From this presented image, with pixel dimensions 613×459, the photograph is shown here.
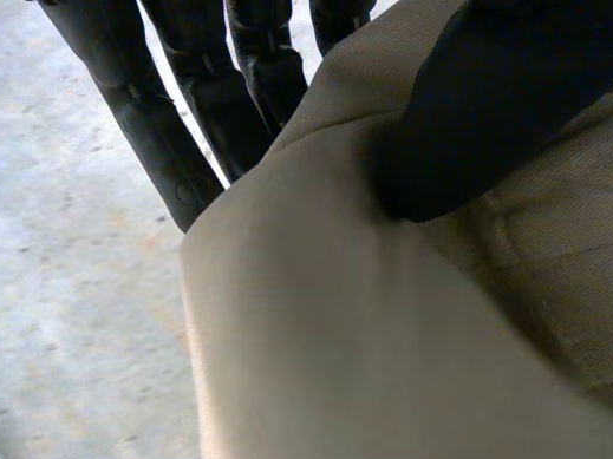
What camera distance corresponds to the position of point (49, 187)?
650 millimetres

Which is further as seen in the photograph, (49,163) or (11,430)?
(49,163)

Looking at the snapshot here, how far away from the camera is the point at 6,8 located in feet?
2.724

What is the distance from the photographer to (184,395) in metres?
0.502

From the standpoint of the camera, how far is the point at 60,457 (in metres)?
0.496

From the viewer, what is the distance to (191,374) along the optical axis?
1.682ft

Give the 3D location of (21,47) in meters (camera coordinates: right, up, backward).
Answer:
(-0.471, 0.302, -0.782)

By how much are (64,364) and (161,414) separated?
0.138 meters

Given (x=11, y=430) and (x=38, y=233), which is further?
(x=38, y=233)

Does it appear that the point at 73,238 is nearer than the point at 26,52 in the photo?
Yes

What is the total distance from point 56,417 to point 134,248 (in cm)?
20.5

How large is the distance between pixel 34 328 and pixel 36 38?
50.8 centimetres

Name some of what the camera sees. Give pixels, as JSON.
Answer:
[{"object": "cloth", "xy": [360, 356]}]

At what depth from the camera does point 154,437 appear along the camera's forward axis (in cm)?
48.9

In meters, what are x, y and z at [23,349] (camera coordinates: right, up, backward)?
(-0.333, -0.142, -0.555)

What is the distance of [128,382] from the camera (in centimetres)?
51.8

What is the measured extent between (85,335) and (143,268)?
10.0 centimetres

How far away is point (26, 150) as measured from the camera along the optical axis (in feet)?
2.244
